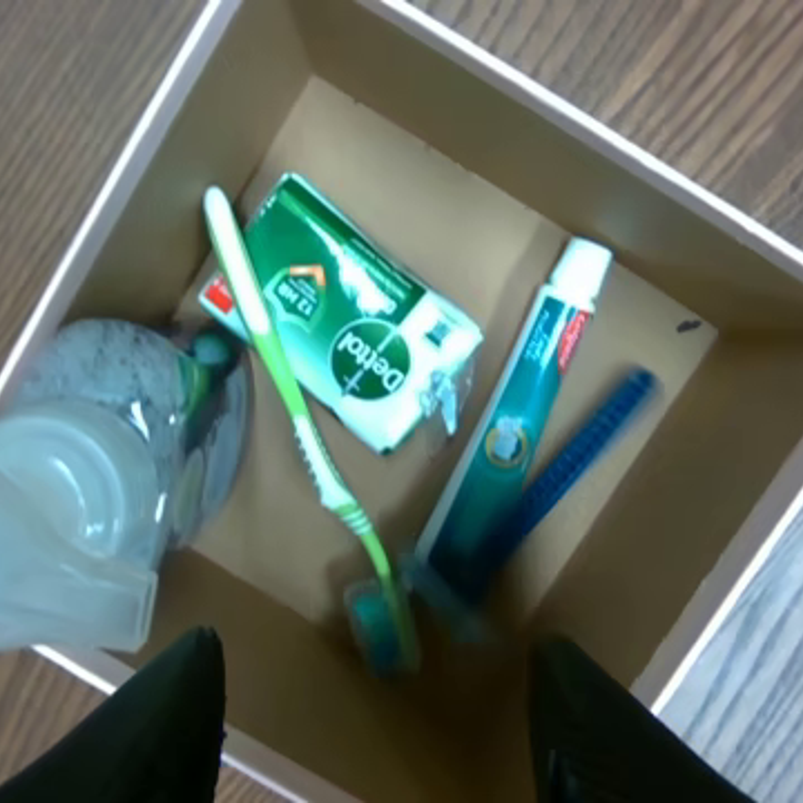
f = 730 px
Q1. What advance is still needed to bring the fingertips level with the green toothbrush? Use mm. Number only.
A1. 140

